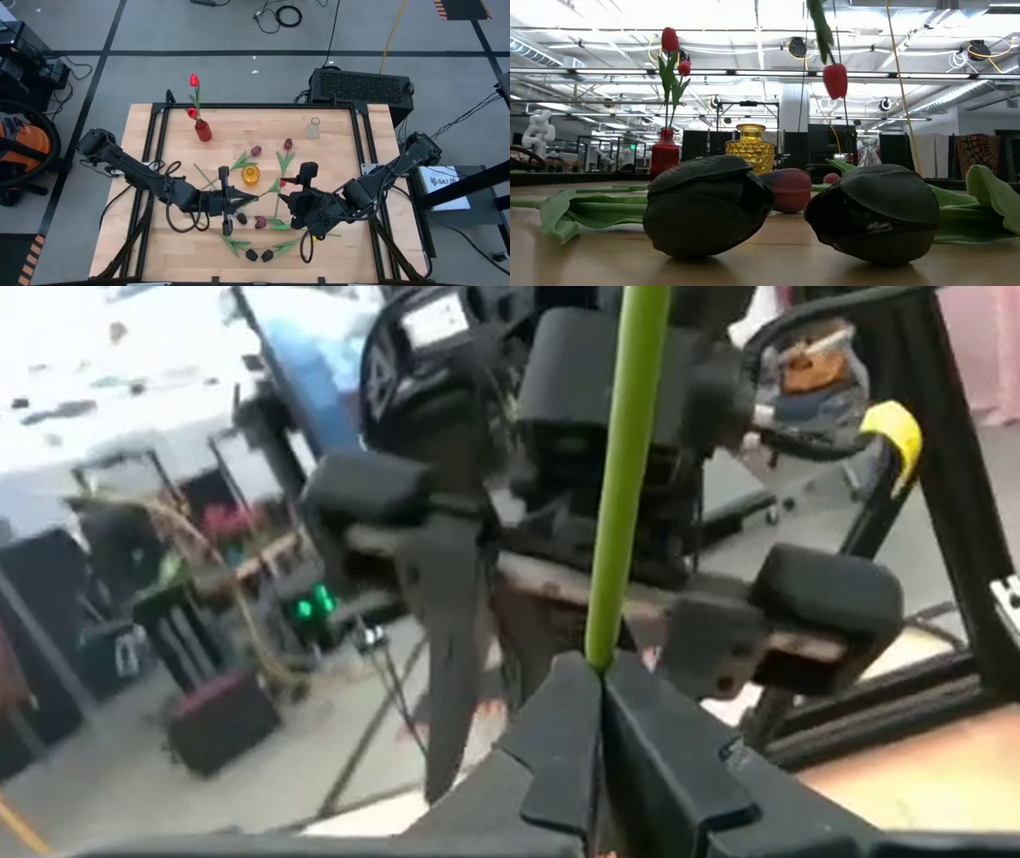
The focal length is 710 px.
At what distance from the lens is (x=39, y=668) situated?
469.7cm

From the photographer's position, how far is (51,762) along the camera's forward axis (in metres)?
4.776

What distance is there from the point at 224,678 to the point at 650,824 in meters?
4.145

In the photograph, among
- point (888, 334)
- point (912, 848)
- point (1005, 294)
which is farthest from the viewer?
point (1005, 294)

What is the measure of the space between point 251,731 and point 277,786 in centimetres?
66.5

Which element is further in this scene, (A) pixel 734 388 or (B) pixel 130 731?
(B) pixel 130 731

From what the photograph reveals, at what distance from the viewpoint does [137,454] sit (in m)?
4.747

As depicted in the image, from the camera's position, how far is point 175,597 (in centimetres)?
421.4

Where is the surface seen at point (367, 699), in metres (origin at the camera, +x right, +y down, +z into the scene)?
(-0.770, 0.699, 3.873)

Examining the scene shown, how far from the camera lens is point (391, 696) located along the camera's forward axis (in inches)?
149.60

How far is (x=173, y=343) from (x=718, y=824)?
5392 millimetres

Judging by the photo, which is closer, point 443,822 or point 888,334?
point 443,822

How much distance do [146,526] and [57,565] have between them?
3.254ft

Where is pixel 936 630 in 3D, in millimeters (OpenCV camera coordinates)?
(415, 57, 666)

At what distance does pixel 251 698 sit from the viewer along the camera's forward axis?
3873mm

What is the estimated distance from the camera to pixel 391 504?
0.746 feet

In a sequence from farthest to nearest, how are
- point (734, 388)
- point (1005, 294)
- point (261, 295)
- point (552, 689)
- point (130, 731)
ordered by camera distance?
point (130, 731), point (1005, 294), point (261, 295), point (734, 388), point (552, 689)

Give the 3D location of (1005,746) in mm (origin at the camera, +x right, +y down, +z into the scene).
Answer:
(371, 131, 508)

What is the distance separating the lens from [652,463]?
0.650 ft

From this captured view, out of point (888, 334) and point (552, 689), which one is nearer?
point (552, 689)

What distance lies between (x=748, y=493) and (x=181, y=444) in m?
4.575

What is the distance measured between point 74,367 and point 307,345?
4.210 metres

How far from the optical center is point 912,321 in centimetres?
46.8
